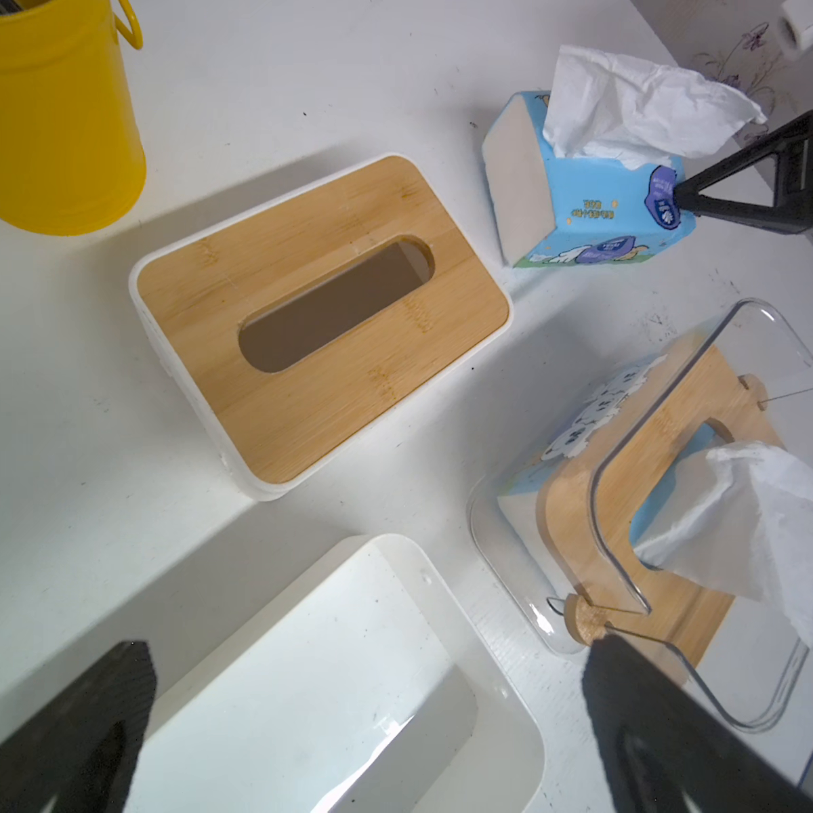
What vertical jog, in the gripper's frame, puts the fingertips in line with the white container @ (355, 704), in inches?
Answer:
6 down
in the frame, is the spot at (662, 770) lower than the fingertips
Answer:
yes
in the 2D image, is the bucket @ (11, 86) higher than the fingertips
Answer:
yes
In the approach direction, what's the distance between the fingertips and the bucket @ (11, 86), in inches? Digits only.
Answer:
6
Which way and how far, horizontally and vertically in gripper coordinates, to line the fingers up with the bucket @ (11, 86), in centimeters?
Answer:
14 left / 11 up
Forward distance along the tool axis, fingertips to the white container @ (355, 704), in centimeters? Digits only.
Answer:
8
